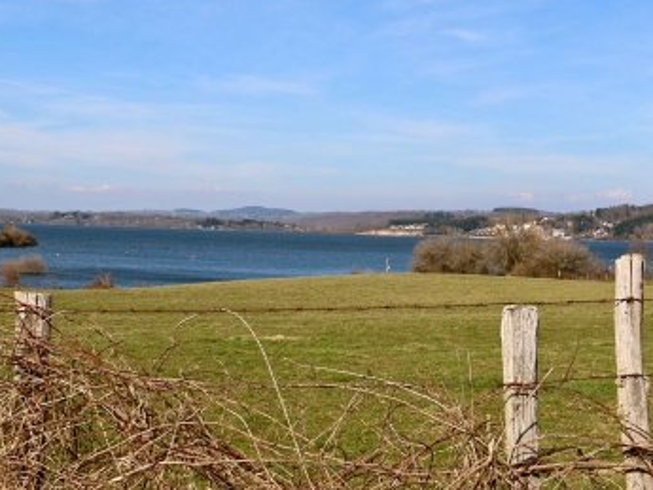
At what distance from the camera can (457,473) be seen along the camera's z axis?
16.1ft

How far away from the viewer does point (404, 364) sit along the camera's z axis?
1723 cm

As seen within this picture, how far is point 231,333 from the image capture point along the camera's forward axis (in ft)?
74.0

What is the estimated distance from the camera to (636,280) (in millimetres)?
5421

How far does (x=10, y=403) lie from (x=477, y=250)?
219 ft

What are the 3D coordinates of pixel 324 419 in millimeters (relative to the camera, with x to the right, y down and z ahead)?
(-2, 1932, 11735)

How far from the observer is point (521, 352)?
5.29m

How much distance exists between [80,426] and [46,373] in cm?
35

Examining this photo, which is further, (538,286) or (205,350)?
(538,286)

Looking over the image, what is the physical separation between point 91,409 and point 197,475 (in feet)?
2.45

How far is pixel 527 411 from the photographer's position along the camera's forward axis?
521cm

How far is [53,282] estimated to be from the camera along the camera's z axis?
2517 inches

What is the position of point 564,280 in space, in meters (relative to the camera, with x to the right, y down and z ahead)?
(12.75, 1.96, 54.46)

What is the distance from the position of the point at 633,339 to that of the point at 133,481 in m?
2.68

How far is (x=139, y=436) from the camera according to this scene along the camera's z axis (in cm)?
527

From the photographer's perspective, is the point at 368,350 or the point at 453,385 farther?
the point at 368,350

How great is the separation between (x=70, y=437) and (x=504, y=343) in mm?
2403

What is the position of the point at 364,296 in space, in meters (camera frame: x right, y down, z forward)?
(1.45, 1.90, 38.75)

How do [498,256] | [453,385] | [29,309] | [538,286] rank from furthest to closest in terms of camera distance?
[498,256] > [538,286] > [453,385] > [29,309]

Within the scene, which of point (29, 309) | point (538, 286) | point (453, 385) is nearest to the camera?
point (29, 309)

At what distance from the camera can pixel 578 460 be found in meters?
5.08

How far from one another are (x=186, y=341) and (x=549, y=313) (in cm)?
1434

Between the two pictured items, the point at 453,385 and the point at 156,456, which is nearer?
the point at 156,456
